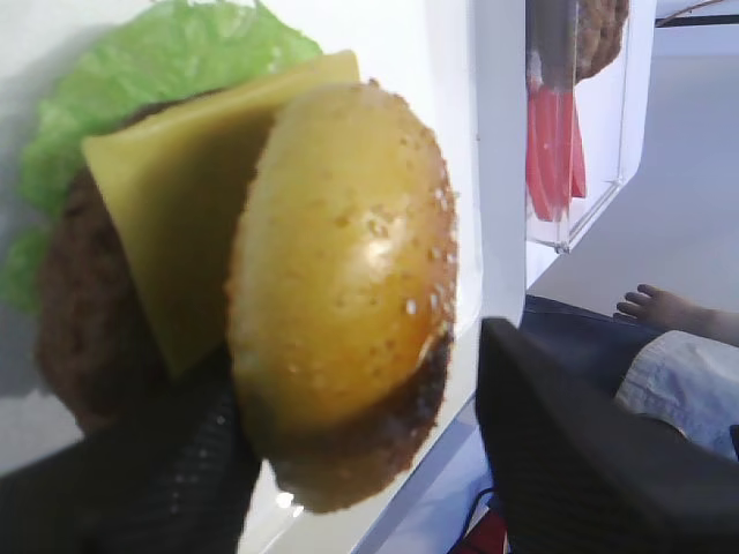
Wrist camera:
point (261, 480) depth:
8.4 inches.
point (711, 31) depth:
37.1 inches.
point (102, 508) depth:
2.1 inches.
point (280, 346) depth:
3.3 inches.
